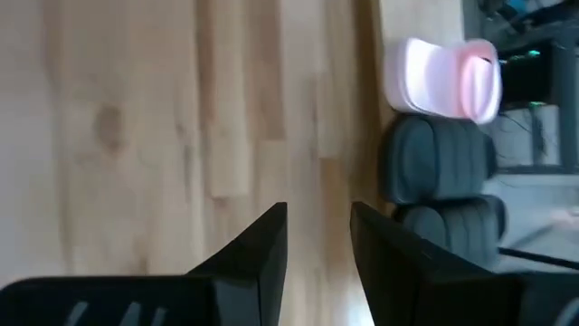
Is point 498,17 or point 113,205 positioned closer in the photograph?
point 113,205

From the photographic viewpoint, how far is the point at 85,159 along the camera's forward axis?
0.198 metres

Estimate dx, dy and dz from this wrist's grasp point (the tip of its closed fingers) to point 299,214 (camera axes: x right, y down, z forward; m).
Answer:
(-0.006, 0.033, 0.196)

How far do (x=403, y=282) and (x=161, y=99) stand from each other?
0.222 meters

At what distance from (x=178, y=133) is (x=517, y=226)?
3615mm

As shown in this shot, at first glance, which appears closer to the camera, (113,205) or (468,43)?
(113,205)

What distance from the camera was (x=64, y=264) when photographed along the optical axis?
18.9 cm

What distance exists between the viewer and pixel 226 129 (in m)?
0.259

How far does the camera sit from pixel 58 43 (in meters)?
0.191

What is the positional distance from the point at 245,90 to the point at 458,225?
0.252m

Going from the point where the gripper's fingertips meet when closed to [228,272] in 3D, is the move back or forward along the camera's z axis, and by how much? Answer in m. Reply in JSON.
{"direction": "back", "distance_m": 0.051}

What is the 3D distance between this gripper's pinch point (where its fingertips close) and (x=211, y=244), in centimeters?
16.9

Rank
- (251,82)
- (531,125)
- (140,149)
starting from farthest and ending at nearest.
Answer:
(531,125), (251,82), (140,149)

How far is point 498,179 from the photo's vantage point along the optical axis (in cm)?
271.2

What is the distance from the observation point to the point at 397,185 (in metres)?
0.285

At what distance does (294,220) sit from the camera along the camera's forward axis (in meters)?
0.301

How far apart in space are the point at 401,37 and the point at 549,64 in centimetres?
273.8

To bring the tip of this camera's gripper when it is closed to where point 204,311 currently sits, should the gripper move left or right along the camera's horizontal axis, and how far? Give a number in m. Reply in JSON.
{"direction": "left", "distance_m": 0.022}

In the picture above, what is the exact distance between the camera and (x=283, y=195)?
0.964 feet

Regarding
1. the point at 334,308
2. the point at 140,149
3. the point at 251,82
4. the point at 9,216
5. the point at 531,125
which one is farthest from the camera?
the point at 531,125

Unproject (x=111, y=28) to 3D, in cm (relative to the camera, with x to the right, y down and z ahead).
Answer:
(-13.3, -9.8, 20.9)

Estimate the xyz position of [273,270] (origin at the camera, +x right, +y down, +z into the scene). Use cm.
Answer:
(-0.5, 2.6, 7.2)

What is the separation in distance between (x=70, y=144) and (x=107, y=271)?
0.297ft

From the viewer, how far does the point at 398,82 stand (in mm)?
290

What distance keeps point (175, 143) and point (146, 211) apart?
5.6 centimetres

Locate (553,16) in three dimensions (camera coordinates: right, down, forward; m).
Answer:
(2.343, -1.341, 2.650)

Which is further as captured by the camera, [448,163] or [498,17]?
[498,17]
